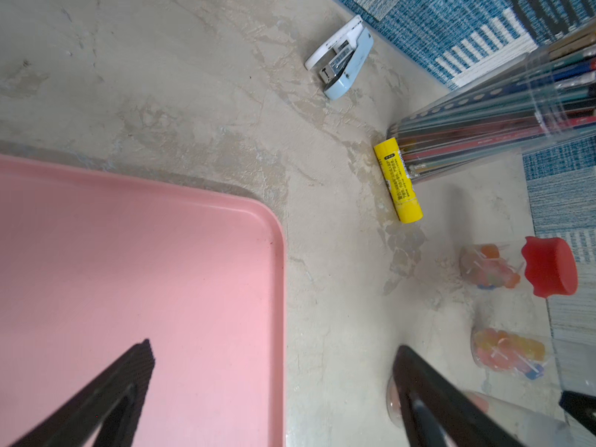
Prompt: Sideways bump of the lid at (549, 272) with the gripper: leading edge is left or right, camera view?
Response: right

Prompt: Right or left: which direction should I push the lid to widen its gap from the photo's centre line?
Response: right

Prompt: Suppose the planner flips the frame vertically. Which side, left or right, holds the pink tray at (78, 263)?
Response: left

